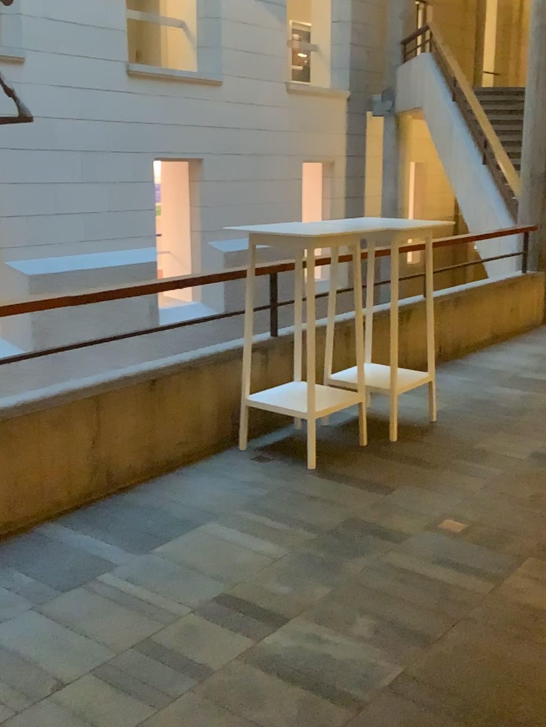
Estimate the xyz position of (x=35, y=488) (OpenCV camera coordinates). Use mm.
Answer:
(-1005, 529, 3725)

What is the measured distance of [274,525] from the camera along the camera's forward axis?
3.65 m

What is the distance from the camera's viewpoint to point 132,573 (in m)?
3.23

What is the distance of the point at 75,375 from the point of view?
4.02 m

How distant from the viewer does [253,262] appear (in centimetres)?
443

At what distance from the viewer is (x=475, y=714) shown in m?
2.40

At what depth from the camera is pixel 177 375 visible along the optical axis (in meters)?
4.36

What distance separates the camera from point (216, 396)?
15.0 ft

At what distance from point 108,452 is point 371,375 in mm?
1594

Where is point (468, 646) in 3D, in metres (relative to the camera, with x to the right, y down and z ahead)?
(0.62, 0.89, 2.73)

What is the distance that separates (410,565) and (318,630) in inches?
23.0

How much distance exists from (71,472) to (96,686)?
144cm

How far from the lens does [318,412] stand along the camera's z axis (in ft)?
14.8

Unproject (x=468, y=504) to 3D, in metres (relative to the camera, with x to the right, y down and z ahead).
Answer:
(0.87, 0.63, 3.82)

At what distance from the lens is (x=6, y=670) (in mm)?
2646
